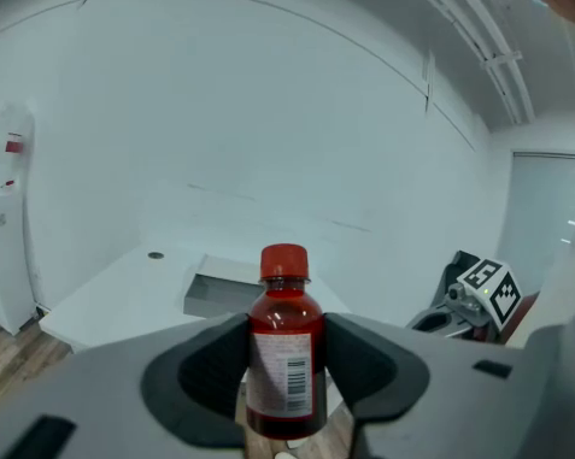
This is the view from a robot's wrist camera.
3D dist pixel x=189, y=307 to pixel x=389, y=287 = 120.7 cm
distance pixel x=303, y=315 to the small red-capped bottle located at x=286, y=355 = 2.2 cm
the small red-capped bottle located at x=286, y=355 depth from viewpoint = 7.6 cm
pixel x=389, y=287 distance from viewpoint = 112.0 cm
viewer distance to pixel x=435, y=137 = 95.6 cm
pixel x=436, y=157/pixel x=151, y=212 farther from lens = pixel x=436, y=157
